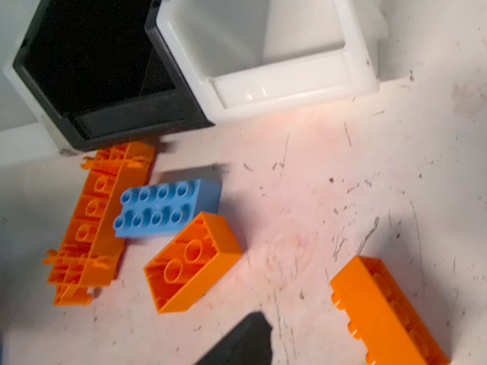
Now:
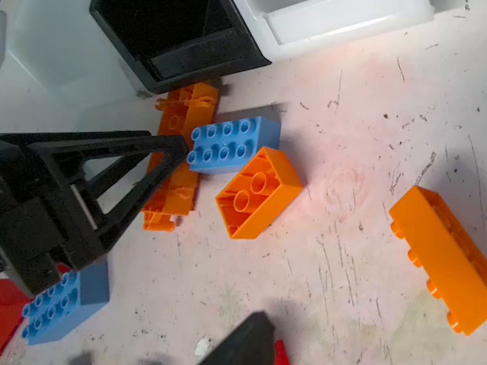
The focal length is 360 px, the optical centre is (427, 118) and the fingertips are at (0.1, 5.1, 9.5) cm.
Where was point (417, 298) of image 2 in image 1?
out of view
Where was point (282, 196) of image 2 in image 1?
[219, 264]
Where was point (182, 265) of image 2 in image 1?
[97, 343]
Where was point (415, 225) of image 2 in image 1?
[355, 296]
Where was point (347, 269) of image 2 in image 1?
[285, 341]
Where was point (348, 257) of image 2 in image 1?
[287, 328]
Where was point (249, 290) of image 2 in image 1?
out of view
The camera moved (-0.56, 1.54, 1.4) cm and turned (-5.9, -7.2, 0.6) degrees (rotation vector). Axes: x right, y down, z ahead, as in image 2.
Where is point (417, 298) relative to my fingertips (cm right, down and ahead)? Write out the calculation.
Same point in image 1: out of view, so can't triangulate
Depth by eye ≈ 19.6 cm
Right of the camera ≈ -0.5 cm
Down from the camera ≈ 9.1 cm
From the fingertips = (right, down, depth) − fingertips = (-0.5, 9.1, 19.6) − (0.1, 5.1, 9.5) = (-0.6, 4.0, 10.1) cm
If I closed now, would that point be between the fingertips? no
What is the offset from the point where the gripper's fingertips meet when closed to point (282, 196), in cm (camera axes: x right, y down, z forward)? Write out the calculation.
Same point in image 1: (219, 264)
Lens distortion: small, but non-square pixels can throw off triangulation
Depth by eye ≈ 23.2 cm
Right of the camera ≈ -9.3 cm
Down from the camera ≈ 4.7 cm
From the fingertips = (right, down, depth) − fingertips = (-9.3, 4.7, 23.2) − (0.1, 5.1, 9.5) = (-9.4, -0.4, 13.7) cm
If I closed now, would that point be between the fingertips? no
